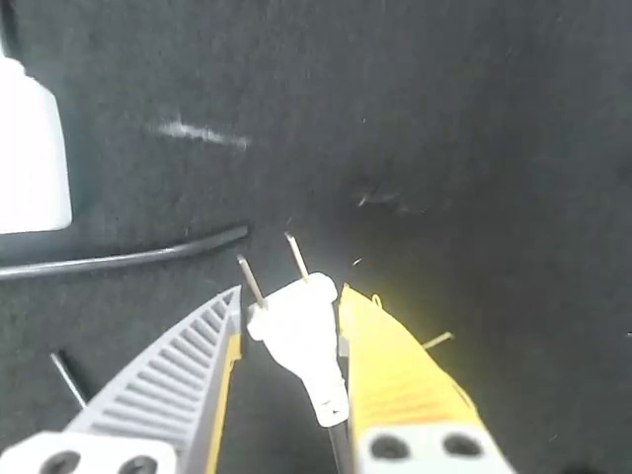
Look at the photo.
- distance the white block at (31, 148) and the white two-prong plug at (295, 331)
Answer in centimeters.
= 10.6
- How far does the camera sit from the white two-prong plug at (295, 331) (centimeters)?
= 13.0
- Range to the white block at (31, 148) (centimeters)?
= 14.9
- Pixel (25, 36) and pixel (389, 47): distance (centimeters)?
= 13.1
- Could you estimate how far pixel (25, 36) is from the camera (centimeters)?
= 15.5
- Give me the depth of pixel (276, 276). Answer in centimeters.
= 18.0
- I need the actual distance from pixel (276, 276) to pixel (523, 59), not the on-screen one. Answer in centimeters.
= 13.3
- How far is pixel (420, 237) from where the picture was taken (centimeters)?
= 18.7
